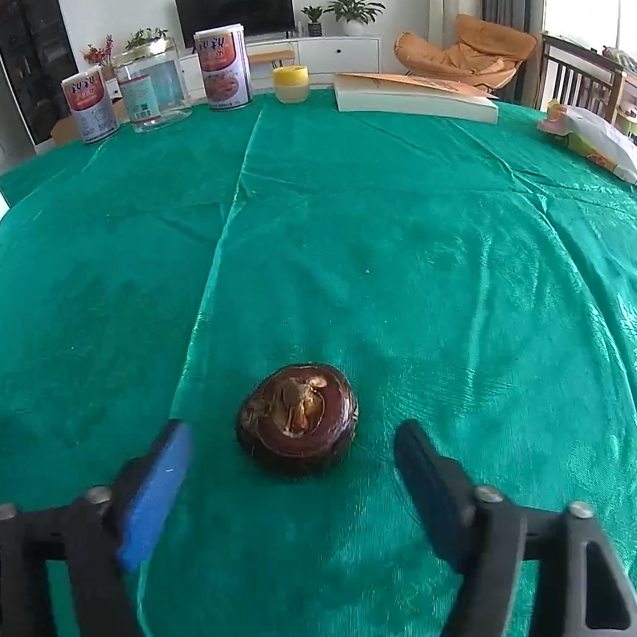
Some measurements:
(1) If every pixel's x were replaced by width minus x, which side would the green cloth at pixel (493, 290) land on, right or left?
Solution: left
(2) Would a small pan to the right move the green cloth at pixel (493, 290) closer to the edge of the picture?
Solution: no
